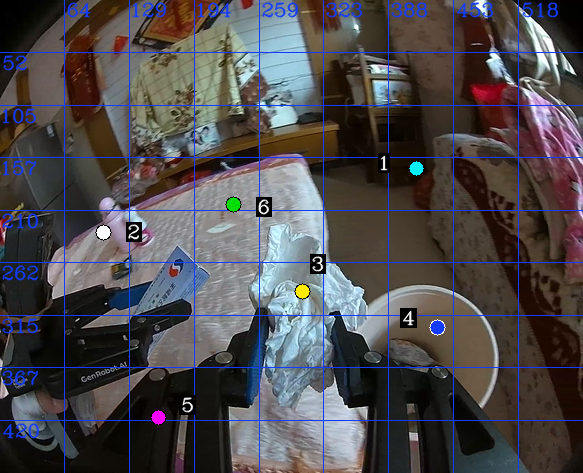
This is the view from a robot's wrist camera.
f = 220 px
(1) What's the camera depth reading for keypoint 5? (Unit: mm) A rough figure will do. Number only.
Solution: 44
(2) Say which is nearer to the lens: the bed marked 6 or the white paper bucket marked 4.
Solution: white paper bucket
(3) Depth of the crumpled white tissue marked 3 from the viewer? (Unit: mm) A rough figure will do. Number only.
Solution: 120
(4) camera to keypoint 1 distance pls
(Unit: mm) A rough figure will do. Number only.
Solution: 1213
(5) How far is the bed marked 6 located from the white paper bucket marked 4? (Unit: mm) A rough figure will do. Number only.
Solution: 556
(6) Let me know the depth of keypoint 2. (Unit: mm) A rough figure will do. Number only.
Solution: 676
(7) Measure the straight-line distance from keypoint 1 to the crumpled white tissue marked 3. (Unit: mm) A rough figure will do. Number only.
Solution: 1473
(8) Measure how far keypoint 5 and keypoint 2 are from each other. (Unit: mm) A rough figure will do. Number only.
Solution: 981
